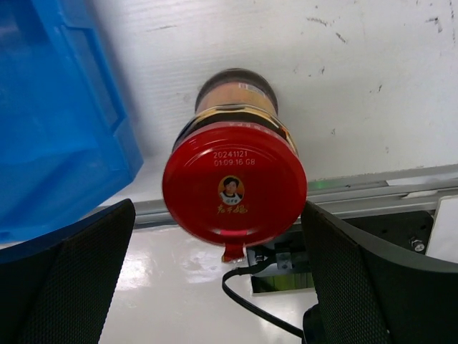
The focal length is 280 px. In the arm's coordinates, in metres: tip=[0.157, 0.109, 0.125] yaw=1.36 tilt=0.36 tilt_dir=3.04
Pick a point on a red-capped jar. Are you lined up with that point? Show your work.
Red-capped jar: at (234, 183)
Where the gripper would land: (217, 207)
Offset right in the image ~ 0.009 m
Offset up in the image ~ 0.028 m
Image right, in the arm's axes = (cos(yaw), sin(yaw)) = (cos(1.36), sin(1.36)) = (0.209, 0.978)
Image up, in the arm's axes = (-sin(yaw), cos(yaw)) = (-0.978, 0.209)
Move = offset right * image right + offset up * image up = 0.009 * (0.209, 0.978) + 0.028 * (-0.978, 0.209) = (-0.026, 0.015) m
Target = tip + move = (0.157, 0.109) + (-0.026, 0.015) = (0.131, 0.124) m
Length of the move = sqrt((-0.026)**2 + 0.015**2) = 0.030 m
Lined up (within 0.02 m)? 0.030 >= 0.02, so no
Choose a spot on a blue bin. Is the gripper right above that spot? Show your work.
Blue bin: at (70, 153)
Where the gripper would land: (217, 207)
Offset right in the image ~ -0.152 m
Offset up in the image ~ -0.026 m, after correcting for the viewing angle (in raw pixels, the point is above the landing spot)
Image right, in the arm's axes = (cos(yaw), sin(yaw)) = (cos(1.36), sin(1.36)) = (0.209, 0.978)
Image up, in the arm's axes = (-sin(yaw), cos(yaw)) = (-0.978, 0.209)
Move = offset right * image right + offset up * image up = -0.152 * (0.209, 0.978) + (-0.026) * (-0.978, 0.209) = (-0.006, -0.154) m
Target = tip + move = (0.157, 0.109) + (-0.006, -0.154) = (0.151, -0.045) m
Length of the move = sqrt((-0.006)**2 + (-0.154)**2) = 0.154 m
Lined up (within 0.02 m)? 0.154 >= 0.02, so no
